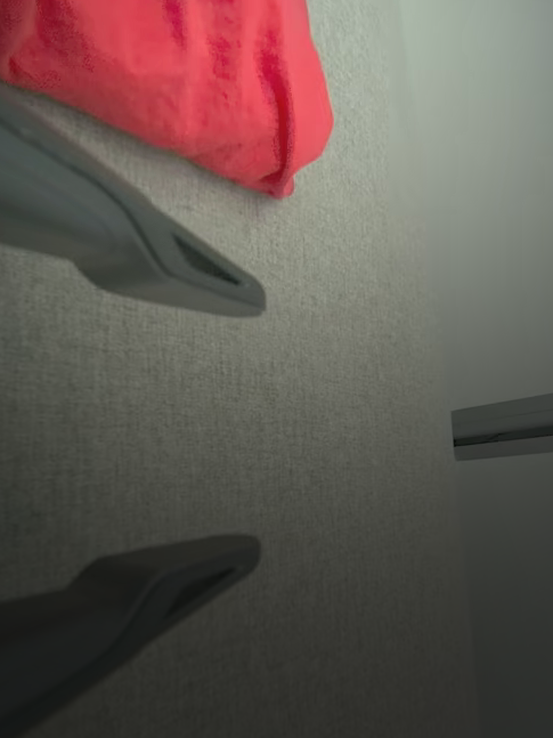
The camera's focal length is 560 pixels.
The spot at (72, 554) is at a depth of 14.8 centimetres.
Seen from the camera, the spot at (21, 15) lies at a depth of 14.6 centimetres.
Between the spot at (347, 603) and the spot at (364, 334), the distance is 13.5 centimetres.
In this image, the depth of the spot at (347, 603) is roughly 23.4 centimetres.
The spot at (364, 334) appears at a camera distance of 29.4 centimetres.
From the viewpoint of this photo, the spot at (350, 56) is 35.7 centimetres away.
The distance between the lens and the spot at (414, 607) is 28.6 centimetres.
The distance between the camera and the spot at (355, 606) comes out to 24.0 centimetres.
